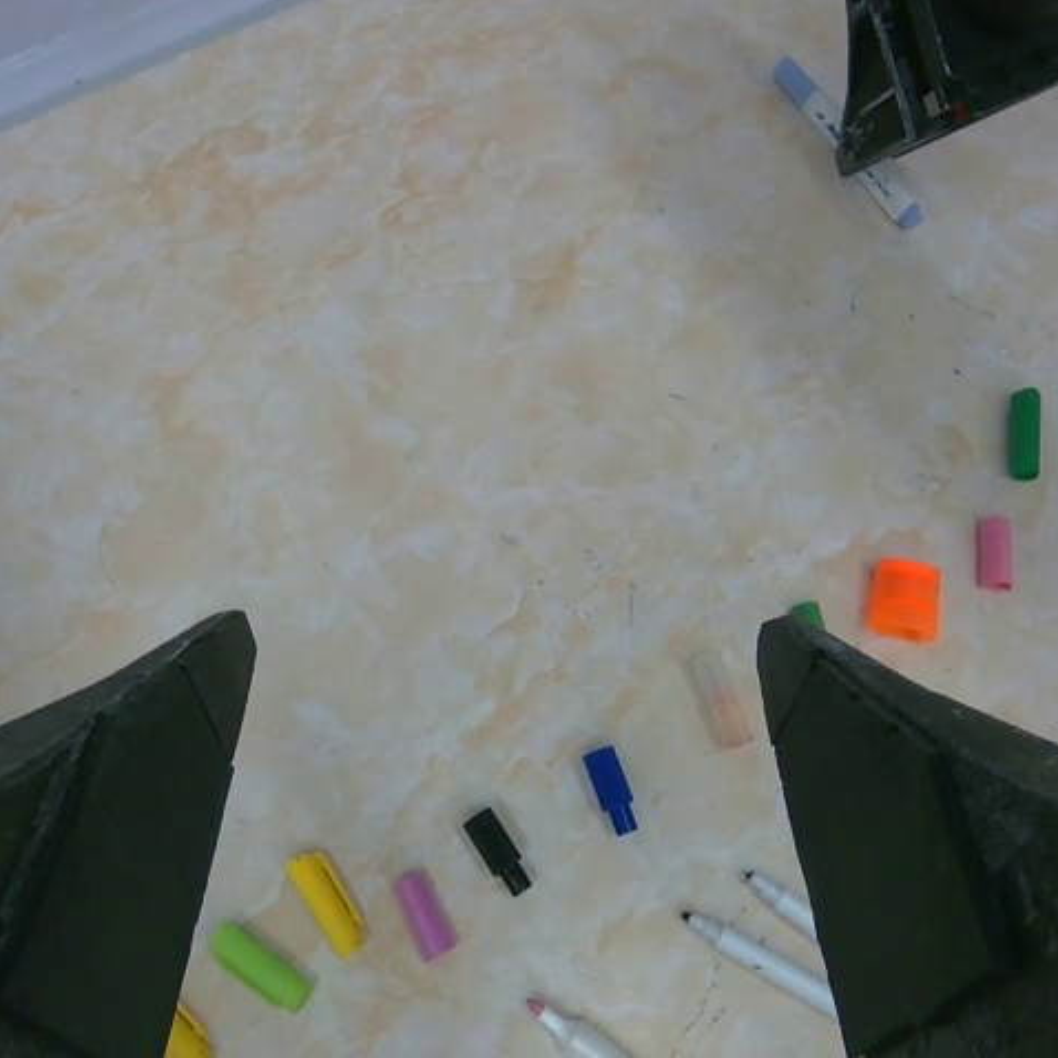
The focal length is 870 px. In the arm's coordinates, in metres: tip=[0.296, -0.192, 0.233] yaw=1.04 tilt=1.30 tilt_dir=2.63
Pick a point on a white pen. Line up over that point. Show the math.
White pen: at (780, 970)
Where the gripper would land: (551, 799)
Offset right in the image ~ 0.083 m
Offset up in the image ~ -0.060 m
Image right, in the arm's axes = (cos(yaw), sin(yaw)) = (cos(1.04), sin(1.04)) = (0.506, 0.862)
Image up, in the arm's axes = (-sin(yaw), cos(yaw)) = (-0.862, 0.506)
Move = offset right * image right + offset up * image up = 0.083 * (0.506, 0.862) + (-0.060) * (-0.862, 0.506) = (0.094, 0.041) m
New position = tip + move = (0.296, -0.192) + (0.094, 0.041) = (0.390, -0.151) m
Distance to move = sqrt(0.094**2 + 0.041**2) = 0.103 m
Lined up before the move (within 0.02 m)? 0.103 >= 0.02, so no
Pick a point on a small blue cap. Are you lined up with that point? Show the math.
Small blue cap: at (607, 775)
Where the gripper would land: (551, 799)
Offset right in the image ~ 0.023 m
Offset up in the image ~ 0.009 m
Image right, in the arm's axes = (cos(yaw), sin(yaw)) = (cos(1.04), sin(1.04)) = (0.506, 0.862)
Image up, in the arm's axes = (-sin(yaw), cos(yaw)) = (-0.862, 0.506)
Move = offset right * image right + offset up * image up = 0.023 * (0.506, 0.862) + 0.009 * (-0.862, 0.506) = (0.004, 0.024) m
New position = tip + move = (0.296, -0.192) + (0.004, 0.024) = (0.300, -0.168) m
Distance to move = sqrt(0.004**2 + 0.024**2) = 0.024 m
Lined up (within 0.02 m)? 0.024 >= 0.02, so no
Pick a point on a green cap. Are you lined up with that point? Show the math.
Green cap: at (237, 948)
Where the gripper would land: (551, 799)
Offset right in the image ~ -0.118 m
Offset up in the image ~ -0.055 m
Image right, in the arm's axes = (cos(yaw), sin(yaw)) = (cos(1.04), sin(1.04)) = (0.506, 0.862)
Image up, in the arm's axes = (-sin(yaw), cos(yaw)) = (-0.862, 0.506)
Move = offset right * image right + offset up * image up = -0.118 * (0.506, 0.862) + (-0.055) * (-0.862, 0.506) = (-0.012, -0.130) m
New position = tip + move = (0.296, -0.192) + (-0.012, -0.130) = (0.284, -0.322) m
Distance to move = sqrt((-0.012)**2 + (-0.130)**2) = 0.131 m
Lined up (within 0.02 m)? 0.131 >= 0.02, so no
